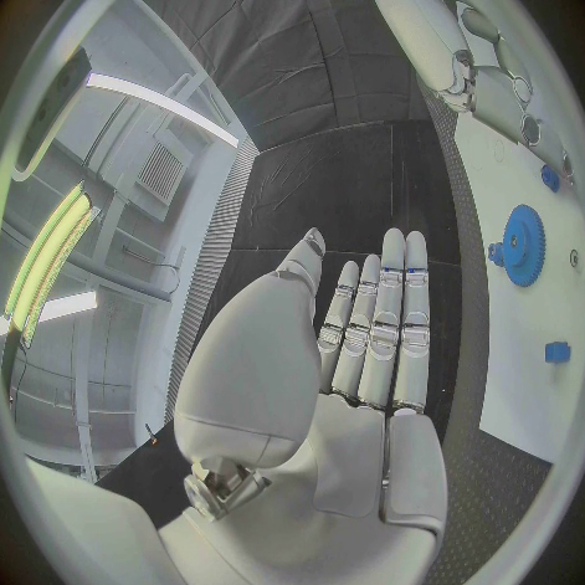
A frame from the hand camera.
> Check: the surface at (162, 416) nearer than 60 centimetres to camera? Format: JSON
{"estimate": false}
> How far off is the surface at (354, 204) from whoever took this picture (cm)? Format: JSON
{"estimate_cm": 75.0}
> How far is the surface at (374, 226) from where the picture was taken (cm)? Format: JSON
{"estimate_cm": 68.5}
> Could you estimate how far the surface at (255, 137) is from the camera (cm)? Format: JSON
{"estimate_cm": 113.5}
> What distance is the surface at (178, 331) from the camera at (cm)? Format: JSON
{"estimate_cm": 122.9}
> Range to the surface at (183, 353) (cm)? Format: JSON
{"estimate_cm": 114.1}
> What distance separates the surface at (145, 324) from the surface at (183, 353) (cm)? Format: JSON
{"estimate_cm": 99.2}
